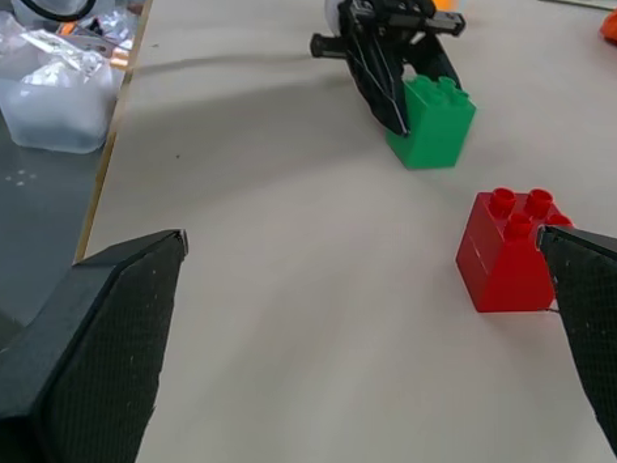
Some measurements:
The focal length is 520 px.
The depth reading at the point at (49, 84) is 1.285 m.
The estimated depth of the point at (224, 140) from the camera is 0.290 m.
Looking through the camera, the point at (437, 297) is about 0.208 m away.
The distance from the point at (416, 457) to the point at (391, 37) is 0.237 m.
